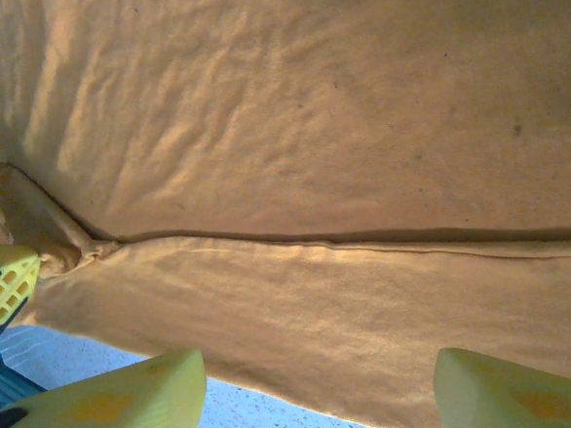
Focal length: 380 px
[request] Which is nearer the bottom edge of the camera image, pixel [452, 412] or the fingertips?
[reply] pixel [452, 412]
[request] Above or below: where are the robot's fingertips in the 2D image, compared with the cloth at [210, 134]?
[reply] below
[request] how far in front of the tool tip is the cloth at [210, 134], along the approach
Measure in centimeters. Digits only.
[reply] 15.6
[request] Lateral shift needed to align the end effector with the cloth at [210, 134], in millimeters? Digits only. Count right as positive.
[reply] -62
